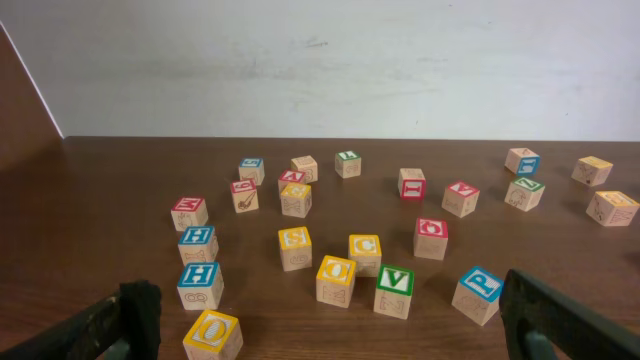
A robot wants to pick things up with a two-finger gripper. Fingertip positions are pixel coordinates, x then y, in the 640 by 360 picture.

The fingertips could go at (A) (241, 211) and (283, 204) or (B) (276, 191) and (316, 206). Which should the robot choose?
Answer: B

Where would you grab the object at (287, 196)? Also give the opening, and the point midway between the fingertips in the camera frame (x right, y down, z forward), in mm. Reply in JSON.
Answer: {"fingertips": [[273, 201], [313, 197]], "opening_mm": 53, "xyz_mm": [-35, 25, 434]}

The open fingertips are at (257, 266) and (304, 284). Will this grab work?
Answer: No

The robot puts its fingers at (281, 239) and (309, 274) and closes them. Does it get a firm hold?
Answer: Yes

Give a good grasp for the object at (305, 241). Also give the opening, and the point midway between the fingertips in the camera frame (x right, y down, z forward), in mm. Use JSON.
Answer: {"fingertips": [[270, 260], [319, 250]], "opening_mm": 53, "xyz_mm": [-26, 79, 342]}

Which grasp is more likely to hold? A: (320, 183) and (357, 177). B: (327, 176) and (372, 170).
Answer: B

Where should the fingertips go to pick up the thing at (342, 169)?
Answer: [[332, 172], [362, 167]]

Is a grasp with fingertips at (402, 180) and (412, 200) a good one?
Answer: Yes

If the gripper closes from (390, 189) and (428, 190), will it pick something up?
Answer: Yes

